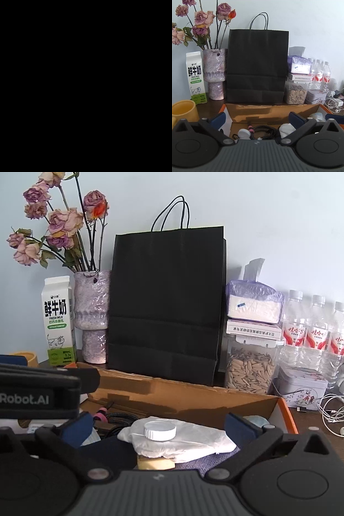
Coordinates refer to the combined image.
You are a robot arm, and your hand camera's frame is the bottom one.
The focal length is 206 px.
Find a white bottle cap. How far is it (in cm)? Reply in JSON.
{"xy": [161, 430], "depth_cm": 18.0}
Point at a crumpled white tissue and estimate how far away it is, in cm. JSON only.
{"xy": [187, 439], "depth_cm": 17.2}
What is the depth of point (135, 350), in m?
0.459
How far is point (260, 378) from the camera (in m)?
0.365
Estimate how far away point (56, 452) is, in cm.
6.4
